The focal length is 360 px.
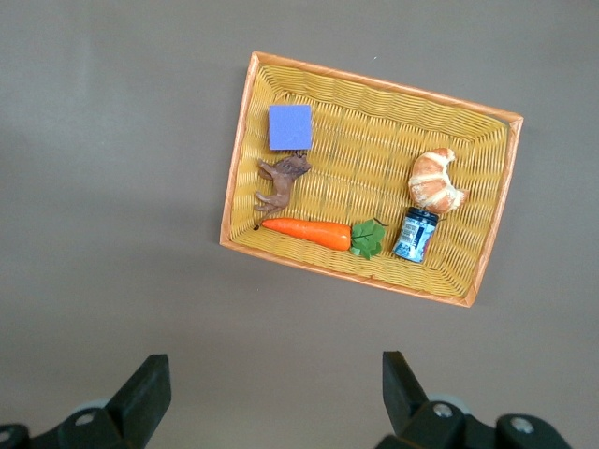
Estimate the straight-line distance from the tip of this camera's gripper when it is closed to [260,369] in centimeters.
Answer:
49.9

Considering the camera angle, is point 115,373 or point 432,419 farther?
point 115,373

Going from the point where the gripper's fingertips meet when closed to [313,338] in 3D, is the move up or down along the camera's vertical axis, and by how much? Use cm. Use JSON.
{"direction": "down", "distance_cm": 13.0}

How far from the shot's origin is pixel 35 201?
0.60 m

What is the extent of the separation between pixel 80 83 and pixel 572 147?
2.581 feet

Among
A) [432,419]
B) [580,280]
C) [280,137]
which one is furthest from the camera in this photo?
[580,280]

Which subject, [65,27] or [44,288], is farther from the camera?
[44,288]

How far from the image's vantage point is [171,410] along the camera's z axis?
24.99 inches

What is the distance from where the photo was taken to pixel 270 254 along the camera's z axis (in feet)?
1.76

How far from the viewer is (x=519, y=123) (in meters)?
0.50

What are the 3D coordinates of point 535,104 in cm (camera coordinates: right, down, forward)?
(36.3, -18.8, 55.5)

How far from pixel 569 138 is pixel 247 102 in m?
0.50

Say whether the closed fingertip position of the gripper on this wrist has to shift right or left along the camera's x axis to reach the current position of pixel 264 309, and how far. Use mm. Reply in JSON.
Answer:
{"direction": "left", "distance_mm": 52}

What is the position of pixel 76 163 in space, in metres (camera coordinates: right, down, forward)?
(-0.371, -0.103, 0.592)

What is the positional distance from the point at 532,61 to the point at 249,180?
46.9 cm

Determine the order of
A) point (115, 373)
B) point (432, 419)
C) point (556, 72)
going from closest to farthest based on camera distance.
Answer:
point (432, 419)
point (556, 72)
point (115, 373)

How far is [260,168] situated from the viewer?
562 millimetres

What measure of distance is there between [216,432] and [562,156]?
2.426 feet

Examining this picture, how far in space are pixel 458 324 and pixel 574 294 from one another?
194mm

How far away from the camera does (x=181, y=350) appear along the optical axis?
2.042 feet

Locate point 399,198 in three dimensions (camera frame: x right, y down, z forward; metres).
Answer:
(0.156, -0.044, 0.579)

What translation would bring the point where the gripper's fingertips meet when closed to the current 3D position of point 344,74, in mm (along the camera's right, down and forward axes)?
(70, -267, 330)

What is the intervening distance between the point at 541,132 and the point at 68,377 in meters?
0.89

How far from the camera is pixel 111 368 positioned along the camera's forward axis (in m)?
0.63

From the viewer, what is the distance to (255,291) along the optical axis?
0.61 meters

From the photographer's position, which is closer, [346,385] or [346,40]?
[346,40]

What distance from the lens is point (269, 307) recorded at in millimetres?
609
